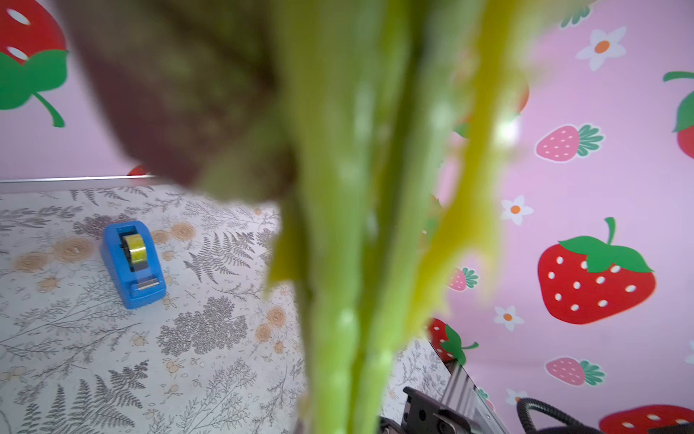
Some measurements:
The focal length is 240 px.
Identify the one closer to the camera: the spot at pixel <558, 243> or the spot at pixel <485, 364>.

The spot at pixel <558, 243>.

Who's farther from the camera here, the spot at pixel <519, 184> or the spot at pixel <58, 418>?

The spot at pixel <519, 184>.

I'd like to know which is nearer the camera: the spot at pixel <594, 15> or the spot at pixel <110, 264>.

The spot at pixel <110, 264>.

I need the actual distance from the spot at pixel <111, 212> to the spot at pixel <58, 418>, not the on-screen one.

277 mm.

